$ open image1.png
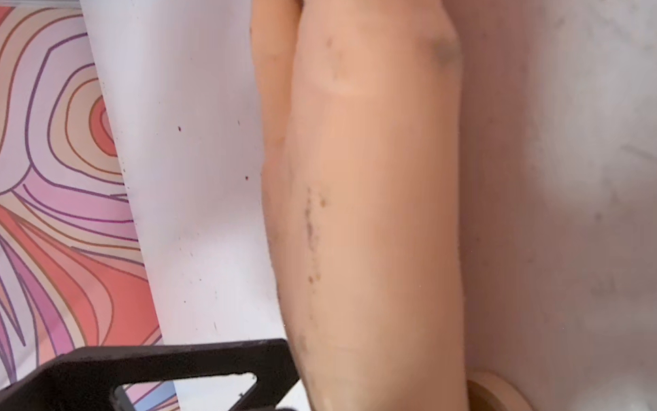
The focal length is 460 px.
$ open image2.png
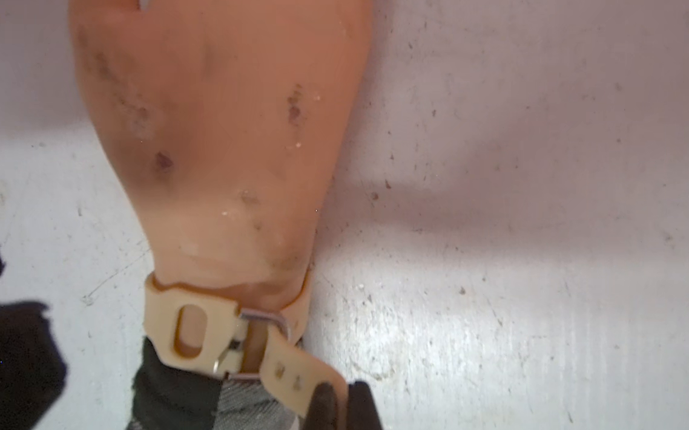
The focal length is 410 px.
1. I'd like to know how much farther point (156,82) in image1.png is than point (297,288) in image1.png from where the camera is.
Approx. 11.6 in.
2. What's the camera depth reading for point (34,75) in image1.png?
Approx. 26.7 in.
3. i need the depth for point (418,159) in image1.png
Approx. 3.3 in.
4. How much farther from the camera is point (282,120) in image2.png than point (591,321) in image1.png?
1.1 in.
